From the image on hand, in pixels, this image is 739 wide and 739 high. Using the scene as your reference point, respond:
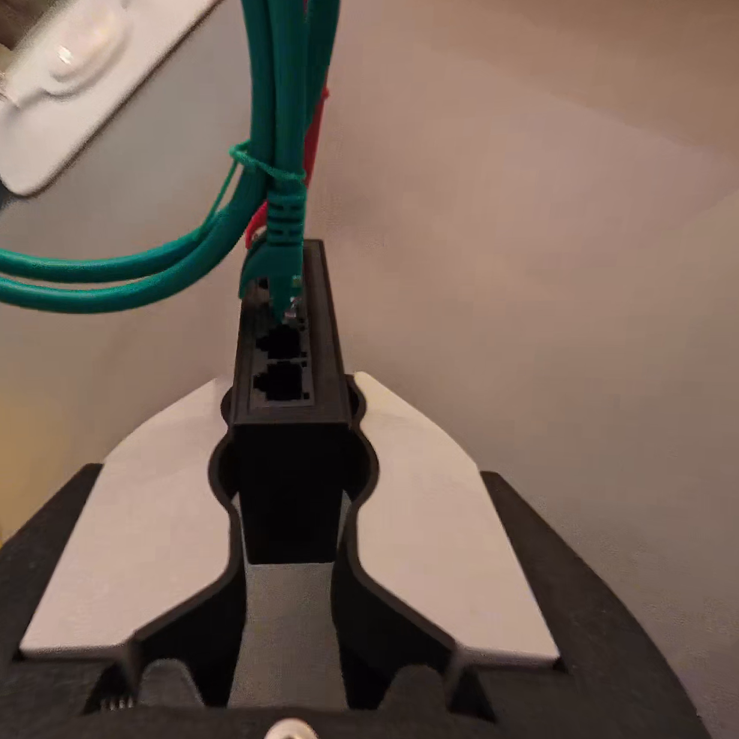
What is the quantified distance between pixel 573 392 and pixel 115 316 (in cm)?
23.0

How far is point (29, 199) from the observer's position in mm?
326

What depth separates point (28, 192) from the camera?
0.33 metres

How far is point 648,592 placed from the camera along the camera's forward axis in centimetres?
15.1

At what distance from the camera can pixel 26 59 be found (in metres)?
0.40

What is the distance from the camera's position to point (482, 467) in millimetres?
177

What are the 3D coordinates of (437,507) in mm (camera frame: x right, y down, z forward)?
(11, 25, 86)

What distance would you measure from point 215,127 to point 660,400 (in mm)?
273

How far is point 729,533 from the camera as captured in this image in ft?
0.50

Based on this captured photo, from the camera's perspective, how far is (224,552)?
7.0 cm

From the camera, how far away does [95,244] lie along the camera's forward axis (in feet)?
0.94

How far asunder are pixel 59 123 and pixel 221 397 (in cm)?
35.8

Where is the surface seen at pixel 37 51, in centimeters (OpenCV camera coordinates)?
(-28.7, -26.9, 39.9)

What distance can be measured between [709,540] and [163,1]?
458 millimetres

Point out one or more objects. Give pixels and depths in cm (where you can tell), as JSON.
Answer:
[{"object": "black switch", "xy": [288, 335], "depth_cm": 11.8}, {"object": "green cord", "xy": [285, 236]}, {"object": "red cord", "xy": [314, 140]}]
